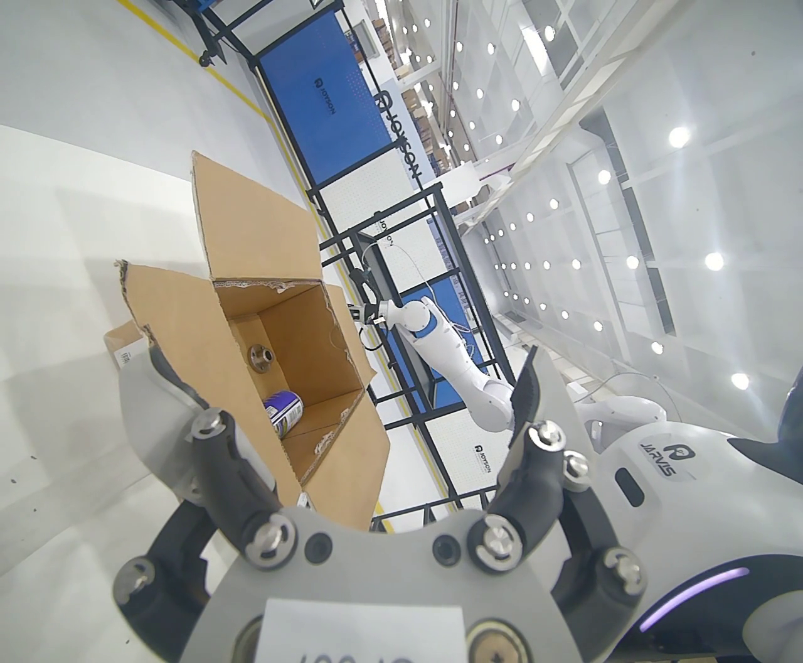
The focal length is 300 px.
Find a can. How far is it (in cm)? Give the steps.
Position in the image: (285, 408)
Edge pixels: (276, 392), (293, 426)
Size in the image = √((293 - 276)² + (426 - 392)²) = 38 px
Actual size ≈ 6.3 cm
Distance from the camera = focal length × actual size / size in the image = 300 × 6.3 / 38 = 49.7 cm
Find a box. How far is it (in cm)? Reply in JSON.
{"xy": [241, 224], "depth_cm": 33.8}
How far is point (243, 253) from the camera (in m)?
0.338
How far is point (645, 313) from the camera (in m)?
4.479
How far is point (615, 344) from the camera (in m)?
5.226
